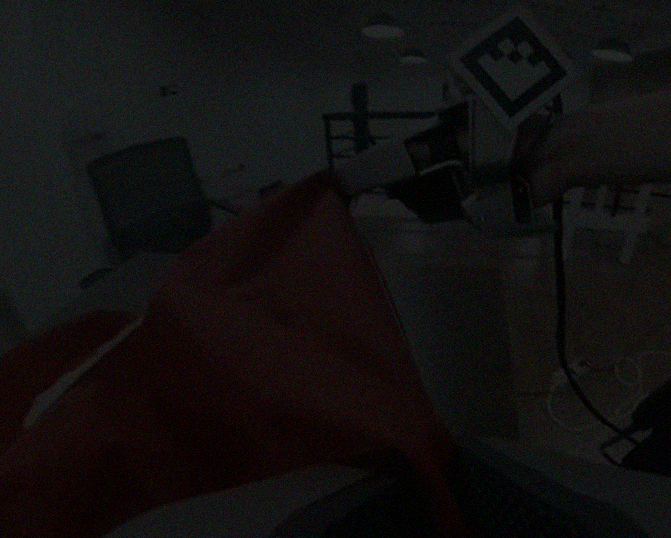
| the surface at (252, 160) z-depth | 4.1 meters. |
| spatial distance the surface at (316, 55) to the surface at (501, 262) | 5.0 meters. |
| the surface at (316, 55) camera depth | 5.0 meters. |
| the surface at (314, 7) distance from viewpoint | 4.6 meters. |
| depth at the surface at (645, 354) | 1.0 meters. |
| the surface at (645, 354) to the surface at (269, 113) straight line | 4.8 meters. |
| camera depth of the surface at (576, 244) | 2.1 meters. |
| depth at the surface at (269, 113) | 4.3 meters. |
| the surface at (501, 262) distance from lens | 2.0 meters. |
